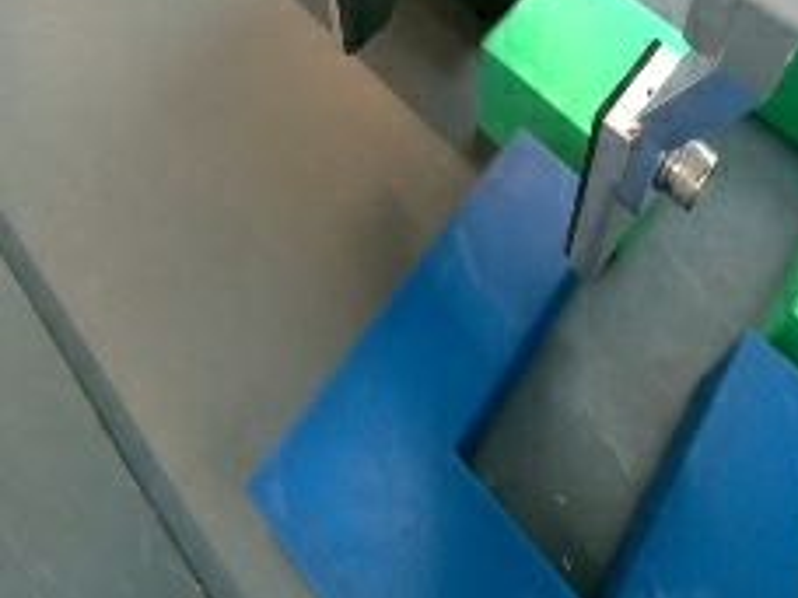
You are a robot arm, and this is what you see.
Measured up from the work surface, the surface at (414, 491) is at 30 mm.
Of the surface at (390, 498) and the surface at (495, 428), the surface at (495, 428) is lower.
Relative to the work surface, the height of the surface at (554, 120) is 25 mm.
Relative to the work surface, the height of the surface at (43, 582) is 24 mm.
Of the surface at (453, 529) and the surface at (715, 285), the surface at (715, 285) is lower.
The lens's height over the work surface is 152 mm.
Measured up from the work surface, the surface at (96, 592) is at 19 mm.
